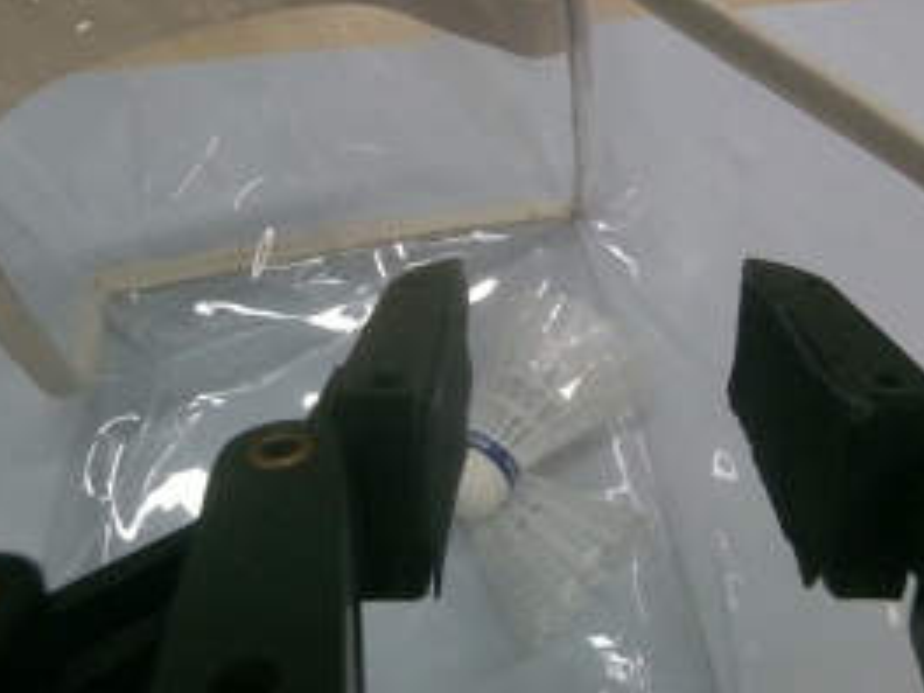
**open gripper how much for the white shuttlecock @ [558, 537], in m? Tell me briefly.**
Somewhere near 0.052 meters.

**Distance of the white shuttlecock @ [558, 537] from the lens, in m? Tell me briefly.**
Its depth is about 0.295 meters.

